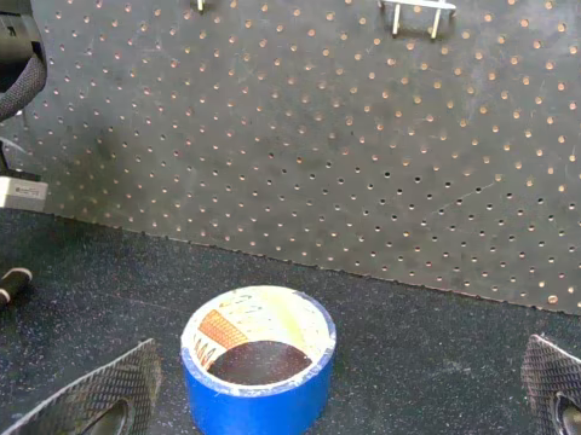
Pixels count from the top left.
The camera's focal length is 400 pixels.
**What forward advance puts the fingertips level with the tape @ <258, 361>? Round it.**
12 cm.

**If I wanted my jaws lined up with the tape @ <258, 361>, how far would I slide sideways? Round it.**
6 cm to the left.

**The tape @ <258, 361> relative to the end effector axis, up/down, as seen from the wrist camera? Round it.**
14 cm down.

